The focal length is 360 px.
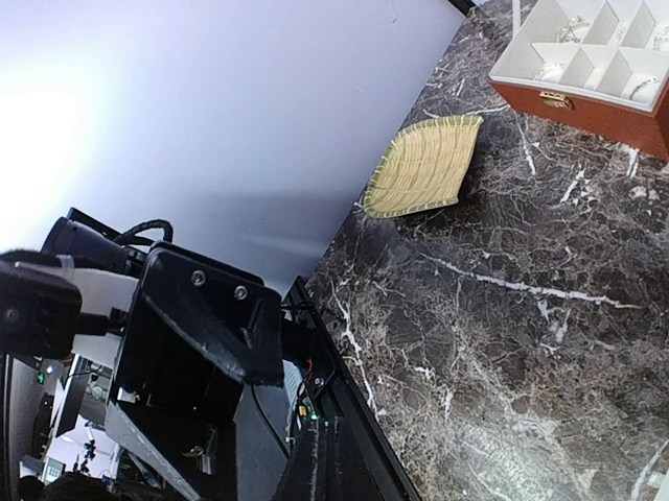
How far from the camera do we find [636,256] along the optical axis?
0.660 feet

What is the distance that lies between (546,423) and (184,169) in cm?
66.2

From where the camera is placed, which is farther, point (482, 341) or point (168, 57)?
point (168, 57)

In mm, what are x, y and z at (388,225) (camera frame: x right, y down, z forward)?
(97, -39, 538)

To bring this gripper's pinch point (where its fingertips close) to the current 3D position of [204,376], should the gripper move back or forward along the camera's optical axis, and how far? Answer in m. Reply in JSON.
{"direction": "forward", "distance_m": 0.075}

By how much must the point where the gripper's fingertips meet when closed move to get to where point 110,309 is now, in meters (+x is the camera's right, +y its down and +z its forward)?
(-0.106, -0.023, 0.060)

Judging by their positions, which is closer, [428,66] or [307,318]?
[307,318]

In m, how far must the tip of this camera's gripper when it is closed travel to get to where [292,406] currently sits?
0.481

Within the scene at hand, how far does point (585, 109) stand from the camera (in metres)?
0.244

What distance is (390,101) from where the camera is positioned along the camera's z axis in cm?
68.6

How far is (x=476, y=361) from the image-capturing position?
30.0 centimetres

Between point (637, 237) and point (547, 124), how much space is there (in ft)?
0.599

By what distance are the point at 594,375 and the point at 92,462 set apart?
155.70 inches

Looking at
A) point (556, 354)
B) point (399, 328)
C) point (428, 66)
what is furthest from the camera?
point (428, 66)

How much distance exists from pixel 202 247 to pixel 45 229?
346 mm

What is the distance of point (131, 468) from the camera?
2.866m

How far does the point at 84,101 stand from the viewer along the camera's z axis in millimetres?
528

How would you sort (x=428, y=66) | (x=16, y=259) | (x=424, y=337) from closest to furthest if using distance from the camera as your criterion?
(x=16, y=259), (x=424, y=337), (x=428, y=66)

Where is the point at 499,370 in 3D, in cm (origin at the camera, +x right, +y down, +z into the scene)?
(15.1, 10.3, 27.4)

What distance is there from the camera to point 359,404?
0.409 m

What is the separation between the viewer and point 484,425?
0.259 meters

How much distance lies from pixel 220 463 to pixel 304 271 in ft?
2.093

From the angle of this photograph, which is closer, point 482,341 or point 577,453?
point 577,453

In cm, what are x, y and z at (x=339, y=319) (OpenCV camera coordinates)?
(2.2, 10.5, 54.2)

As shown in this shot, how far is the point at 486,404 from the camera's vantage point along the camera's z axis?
0.878ft

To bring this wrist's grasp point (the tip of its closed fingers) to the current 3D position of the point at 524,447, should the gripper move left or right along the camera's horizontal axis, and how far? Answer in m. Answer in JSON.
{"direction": "right", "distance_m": 0.153}

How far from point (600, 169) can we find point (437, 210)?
0.734 ft
